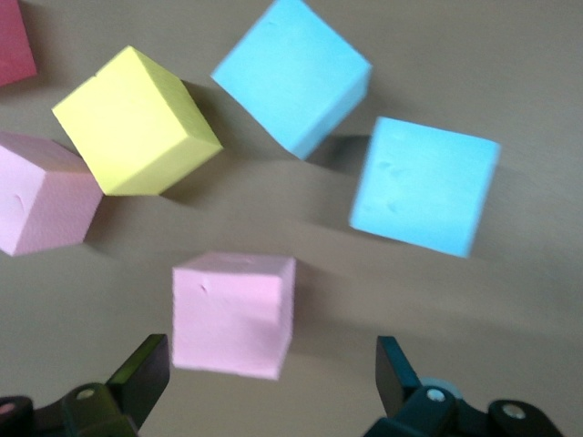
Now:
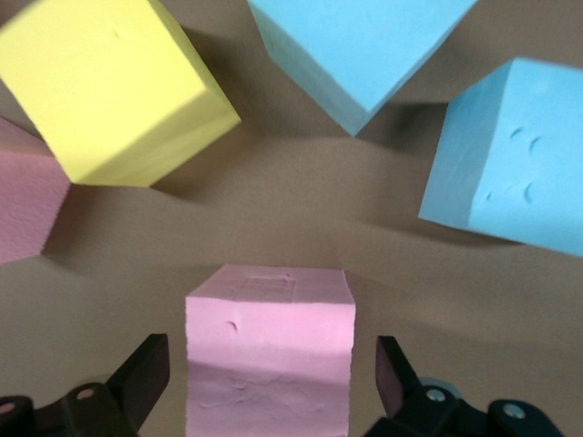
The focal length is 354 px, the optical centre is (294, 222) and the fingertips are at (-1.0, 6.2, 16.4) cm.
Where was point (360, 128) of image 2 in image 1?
[305, 155]
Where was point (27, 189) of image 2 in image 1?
[76, 196]
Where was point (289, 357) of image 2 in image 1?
[238, 310]
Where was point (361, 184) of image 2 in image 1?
[308, 195]
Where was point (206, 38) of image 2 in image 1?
[200, 89]
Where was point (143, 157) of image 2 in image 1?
[151, 177]
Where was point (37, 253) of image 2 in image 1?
[81, 240]
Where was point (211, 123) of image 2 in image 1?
[198, 153]
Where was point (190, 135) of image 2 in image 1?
[184, 161]
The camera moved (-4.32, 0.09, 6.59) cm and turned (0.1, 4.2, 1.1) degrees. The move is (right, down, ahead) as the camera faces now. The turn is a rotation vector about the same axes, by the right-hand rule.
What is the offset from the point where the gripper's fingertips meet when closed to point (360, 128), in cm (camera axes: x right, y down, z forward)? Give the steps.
In image 1: (305, 155)
Lens distortion: small
Without the rotation = (305, 155) rotated by (-0.1, -4.2, -1.1) degrees = (278, 156)
Disparity in x = 278 − 360 = -82 px
Pixels from centre = 278 − 294 = -16 px
Depth = (focal length × move right − pixels from centre × move ahead) / disparity = (354 × (-4.32) − (-16) × 6.59) / (-82) = (-1529.28 − (-105.44)) / (-82) = -1423.84 / (-82) = 17.4 cm
Right of the camera = (x − centre x) × depth / focal length = (360 − 294) × 17.4 / 354 = 3.2 cm
Down from the camera = (y − centre y) × depth / focal length = (128 − 222) × 17.4 / 354 = -4.6 cm
From the fingertips = (right, down, depth) − fingertips = (3.2, -4.6, 17.4) − (-1.0, 6.2, 16.4) = (4.2, -10.8, 1.0) cm
Between the fingers? no
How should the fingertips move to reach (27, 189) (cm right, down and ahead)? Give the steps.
In image 1: (76, 196)
Lens distortion: small, but the shift is too small to rely on once the turn is undone
Estimated depth ≈ 16.5 cm
Right of the camera ≈ -12.6 cm
Down from the camera ≈ -1.5 cm
From the fingertips = (right, down, depth) − fingertips = (-12.6, -1.5, 16.5) − (-1.0, 6.2, 16.4) = (-11.6, -7.7, 0.1) cm
Between the fingers? no
